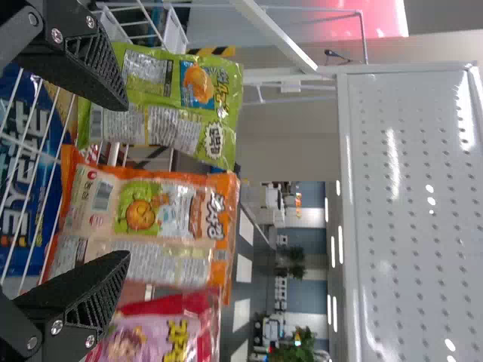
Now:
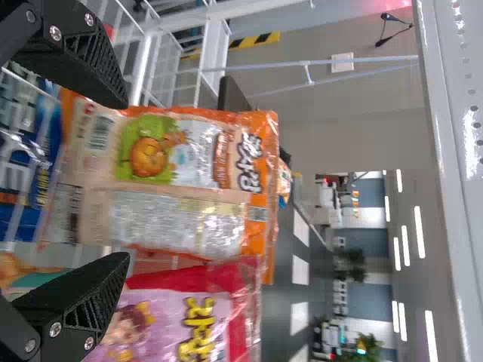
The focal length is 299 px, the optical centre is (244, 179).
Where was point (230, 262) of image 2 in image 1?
[200, 292]
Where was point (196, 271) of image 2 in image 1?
[175, 300]
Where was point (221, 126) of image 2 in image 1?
[195, 188]
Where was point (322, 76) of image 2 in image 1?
[272, 96]
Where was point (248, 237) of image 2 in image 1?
[213, 272]
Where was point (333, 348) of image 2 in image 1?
[272, 342]
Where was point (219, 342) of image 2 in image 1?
[191, 352]
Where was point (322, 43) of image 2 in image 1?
[274, 63]
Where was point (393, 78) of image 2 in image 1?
[333, 104]
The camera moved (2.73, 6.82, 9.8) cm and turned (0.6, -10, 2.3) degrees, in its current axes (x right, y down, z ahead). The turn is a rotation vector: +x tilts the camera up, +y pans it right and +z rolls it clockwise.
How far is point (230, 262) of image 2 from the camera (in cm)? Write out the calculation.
Same point in image 1: (200, 292)
Lens distortion: small
With the camera's turn undone = (200, 292) rotated by (-0.6, 10, -2.3) degrees = (257, 295)
Disparity in y = 295 - 262 = 33 px
Pixels from centre = 295 - 179 = 116 px
Depth = (focal length · move down - pixels from centre · move ahead) / disparity = (299 · 6.82 - 116 · 9.8) / 33 = (2039.18 - 1136.8) / 33 = 902.38 / 33 = 27.3 cm
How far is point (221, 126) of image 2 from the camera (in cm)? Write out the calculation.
Same point in image 1: (195, 188)
Lens distortion: small
With the camera's turn undone = (195, 188) rotated by (-0.6, 10, -2.3) degrees = (248, 192)
Disparity in y = 192 - 126 = 66 px
Pixels from centre = 192 - 179 = 13 px
Depth = (focal length · move down - pixels from centre · move ahead) / disparity = (299 · 6.82 - 13 · 9.8) / 66 = (2039.18 - 127.4) / 66 = 1911.78 / 66 = 29.0 cm
